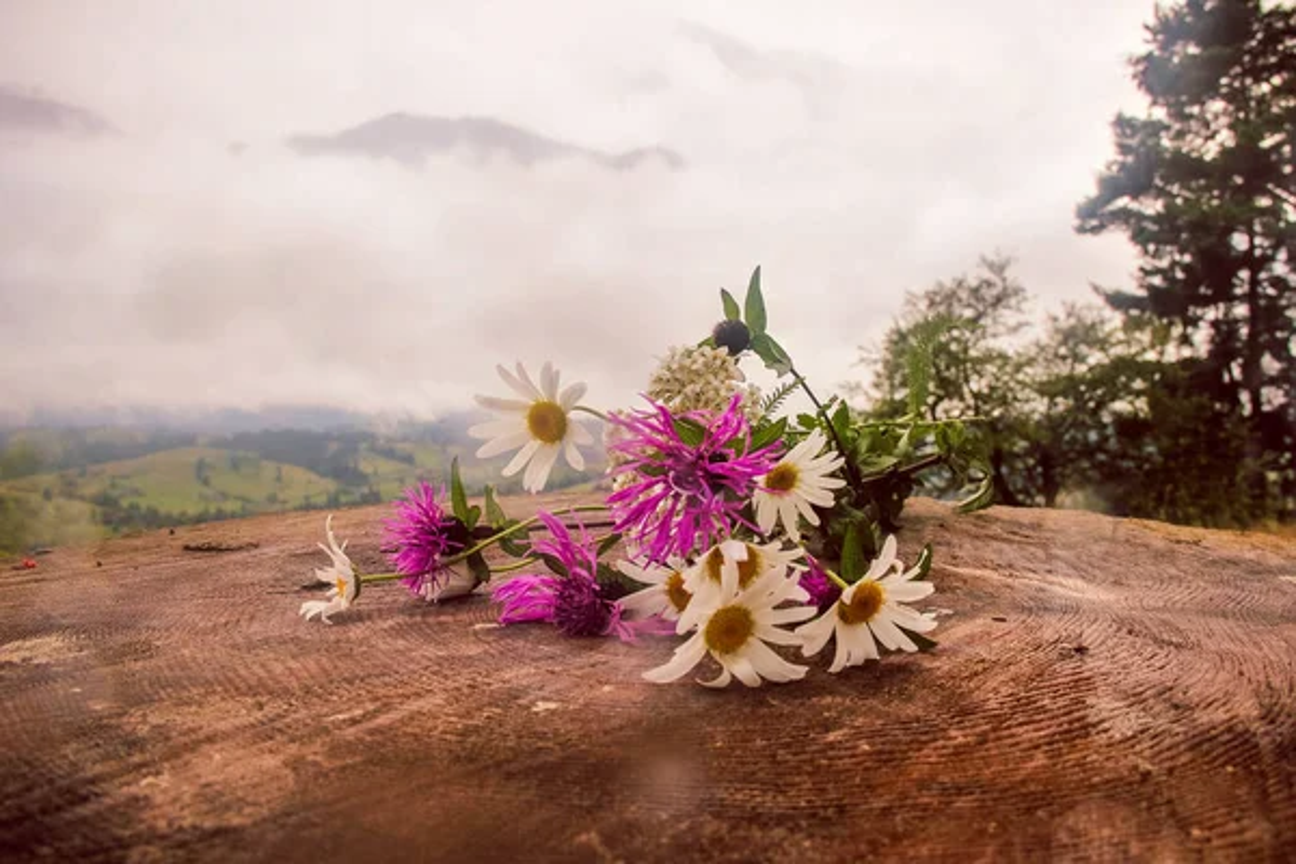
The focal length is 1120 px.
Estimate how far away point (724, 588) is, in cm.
30.3
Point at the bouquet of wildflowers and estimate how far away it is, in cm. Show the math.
Position in the image: (690, 515)
Opposite edges: (327, 528), (988, 495)
Apparent size = sqrt((988 - 327)**2 + (528 - 495)**2) = 662 px
Real size ~ 20.9 cm
Depth = focal length * real size / apparent size = 1120 * 20.9 / 662 = 35.4 cm
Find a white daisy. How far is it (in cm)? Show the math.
Position in the image: (744, 636)
Opposite edges: (657, 683), (802, 592)
Apparent size = sqrt((802 - 657)**2 + (683 - 592)**2) = 171 px
Real size ~ 4.6 cm
Depth = focal length * real size / apparent size = 1120 * 4.6 / 171 = 30.1 cm
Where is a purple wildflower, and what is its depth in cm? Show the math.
Position in the image: (685, 478)
Opposite edges: (614, 528), (750, 433)
Apparent size = sqrt((750 - 614)**2 + (528 - 433)**2) = 166 px
Real size ~ 4.9 cm
Depth = focal length * real size / apparent size = 1120 * 4.9 / 166 = 33.1 cm
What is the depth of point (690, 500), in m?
0.33
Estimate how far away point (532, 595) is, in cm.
36.7
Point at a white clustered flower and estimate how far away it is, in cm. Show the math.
Position in the image: (703, 381)
Opposite edges: (653, 372), (759, 394)
Apparent size = sqrt((759 - 653)**2 + (394 - 372)**2) = 108 px
Real size ~ 3.6 cm
Depth = focal length * real size / apparent size = 1120 * 3.6 / 108 = 37.3 cm
